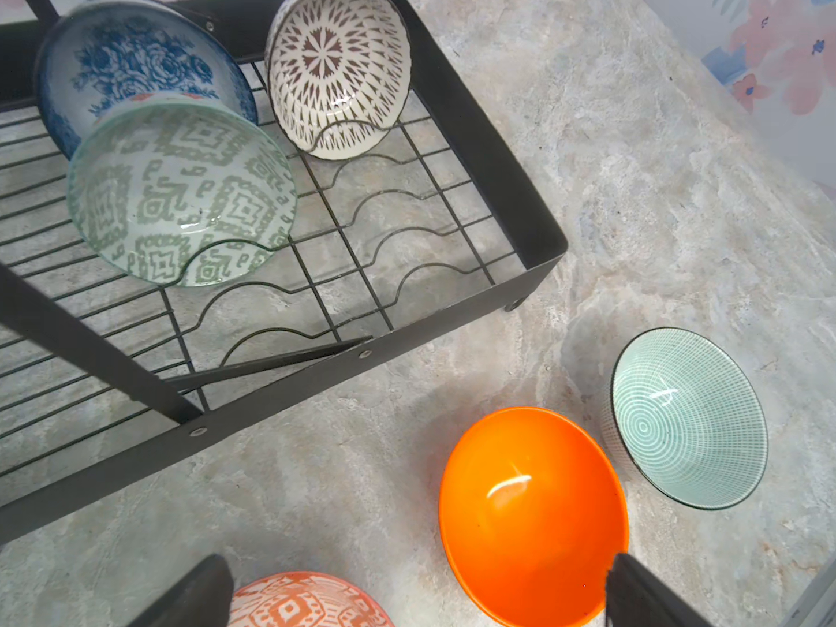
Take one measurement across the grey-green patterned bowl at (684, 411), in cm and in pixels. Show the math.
Actual span: about 9.7 cm
Edge pixels: (642, 472), (737, 365)
Span in the image = sqrt((737 - 642)^2 + (472 - 365)^2) = 143 px
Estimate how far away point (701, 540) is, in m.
0.290
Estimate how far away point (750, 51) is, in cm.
49.5
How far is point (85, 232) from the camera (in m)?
0.209
